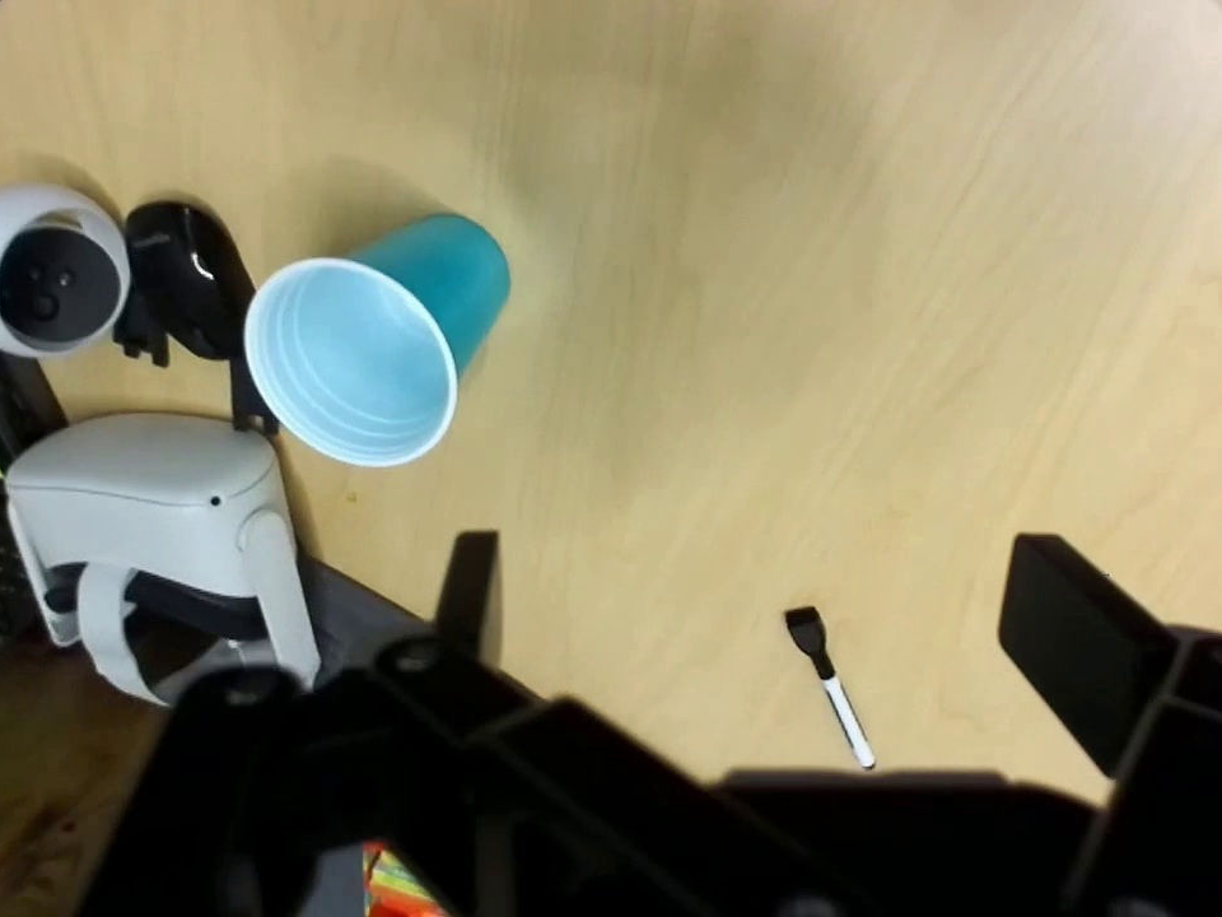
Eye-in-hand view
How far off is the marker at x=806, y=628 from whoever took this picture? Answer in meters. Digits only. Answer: 0.531
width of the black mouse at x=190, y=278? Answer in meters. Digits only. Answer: 0.063
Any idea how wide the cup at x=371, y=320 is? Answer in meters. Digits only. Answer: 0.115
